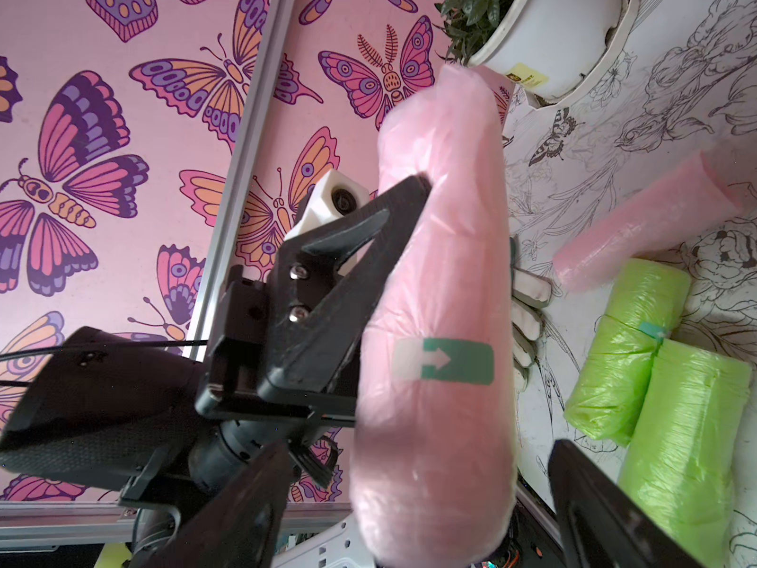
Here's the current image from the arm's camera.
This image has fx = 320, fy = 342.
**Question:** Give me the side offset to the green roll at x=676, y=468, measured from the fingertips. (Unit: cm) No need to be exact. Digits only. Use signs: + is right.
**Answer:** +17

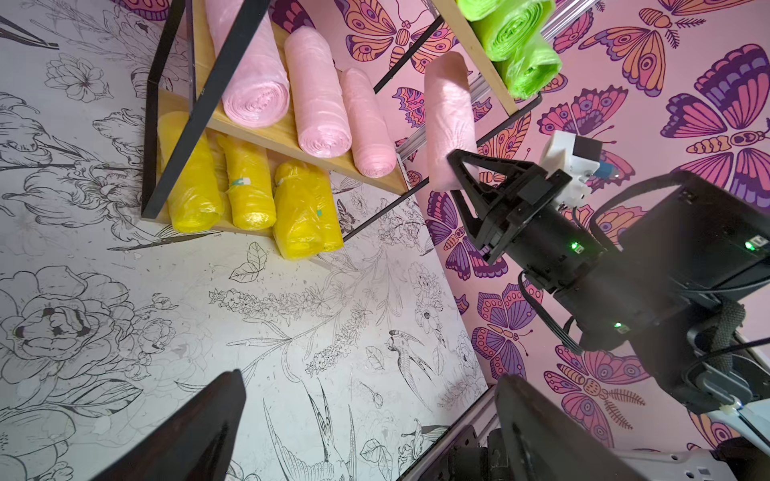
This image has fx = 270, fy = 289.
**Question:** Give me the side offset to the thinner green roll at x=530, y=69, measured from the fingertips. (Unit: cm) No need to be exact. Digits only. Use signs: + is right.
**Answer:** +17

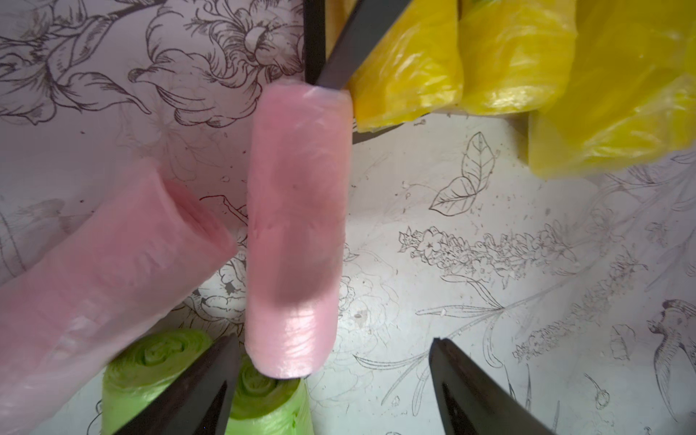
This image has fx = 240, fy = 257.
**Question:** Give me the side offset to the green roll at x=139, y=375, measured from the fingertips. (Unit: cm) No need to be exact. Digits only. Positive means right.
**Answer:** -9

